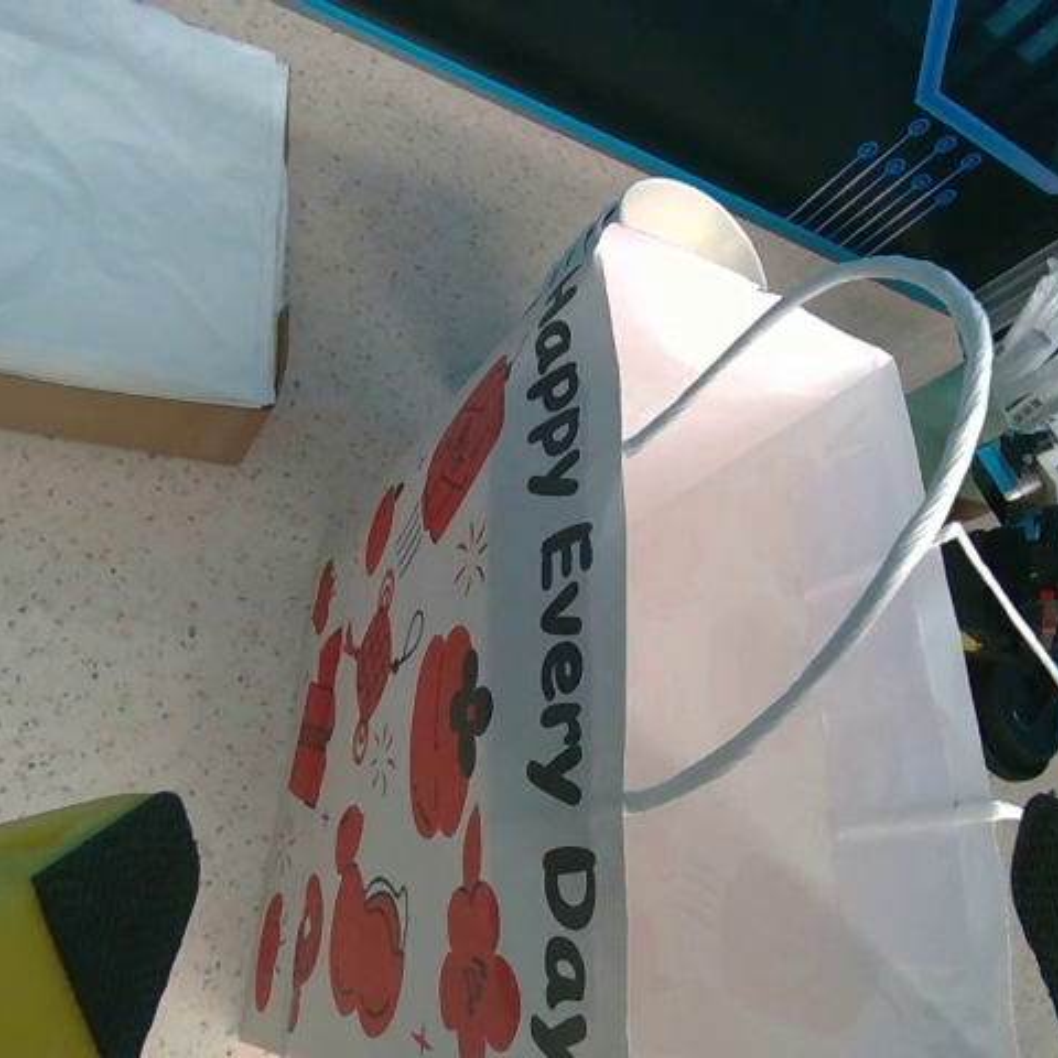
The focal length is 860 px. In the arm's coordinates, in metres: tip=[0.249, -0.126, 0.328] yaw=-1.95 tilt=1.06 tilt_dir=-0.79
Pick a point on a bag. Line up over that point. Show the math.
Bag: pixel (556, 616)
Going straight down, the gripper lands at: (128, 907)
Error right in the picture ≈ 0.029 m
Error up in the picture ≈ 0.050 m
Picture right, in the arm's axes = (cos(yaw), sin(yaw)) = (cos(-1.95), sin(-1.95)) = (-0.370, -0.929)
Picture up, in the arm's axes = (-sin(yaw), cos(yaw)) = (0.929, -0.370)
Move = error right · picture right + error up · picture up = 0.029 · (-0.370, -0.929) + 0.050 · (0.929, -0.370) = (0.036, -0.045) m
New position = tip + move = (0.249, -0.126) + (0.036, -0.045) = (0.285, -0.171) m
Length of the move = √(0.036² + (-0.045)²) = 0.058 m
Already lined up (within 0.02 m)? 0.058 ≥ 0.02, so no
